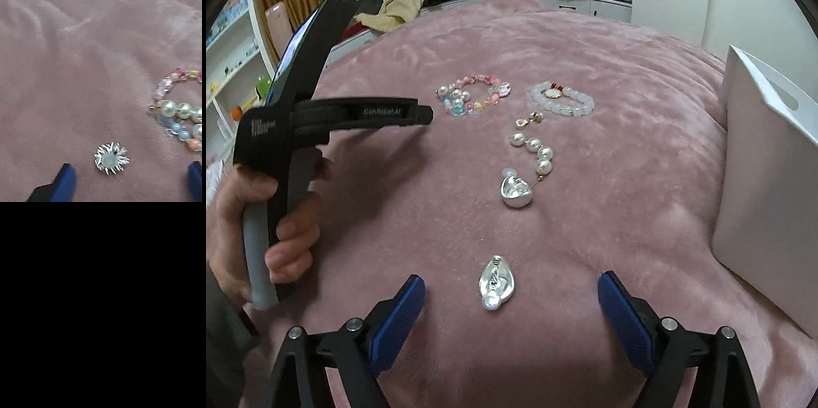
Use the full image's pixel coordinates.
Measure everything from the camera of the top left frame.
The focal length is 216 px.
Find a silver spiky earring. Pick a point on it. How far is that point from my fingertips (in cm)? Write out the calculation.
Where the fingertips would meet: at (128, 168), depth ≈ 13.1 cm
Silver spiky earring: at (112, 159), depth ≈ 12.5 cm
Forward = object depth − fingertip depth = 12.5 − 13.1 = -0.6 cm
Right of the fingertips ≈ -1.0 cm
Down from the fingertips ≈ -0.7 cm
Total distance = √(forward² + right² + down²) = √((-0.6)² + (-1.0)² + (-0.7)²) = 1.4 cm
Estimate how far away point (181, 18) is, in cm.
23.7
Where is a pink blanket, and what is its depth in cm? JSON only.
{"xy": [22, 53], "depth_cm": 16.5}
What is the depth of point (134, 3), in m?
0.245
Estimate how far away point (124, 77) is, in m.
0.165
